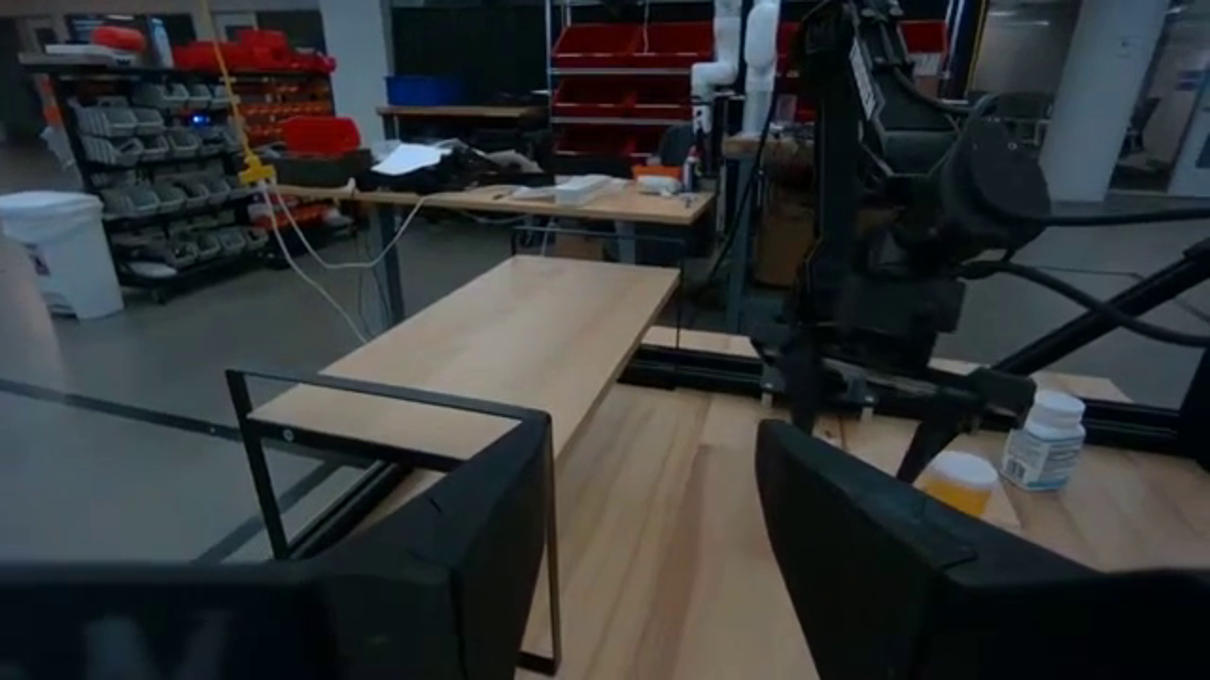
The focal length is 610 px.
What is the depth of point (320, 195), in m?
2.597
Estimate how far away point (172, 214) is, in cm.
389.8
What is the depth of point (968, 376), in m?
0.388
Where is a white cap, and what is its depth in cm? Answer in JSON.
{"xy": [955, 465], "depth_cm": 47.0}
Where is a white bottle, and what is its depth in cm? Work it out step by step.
Pixel: (1044, 444)
Opposite edges: (1028, 489), (1061, 393)
Size in pixels = √((1061 - 1028)² + (489 - 393)²) = 102 px
Physical size ≈ 9.1 cm
Distance = focal length · physical size / size in pixels = 610 · 9.1 / 102 = 54.4 cm
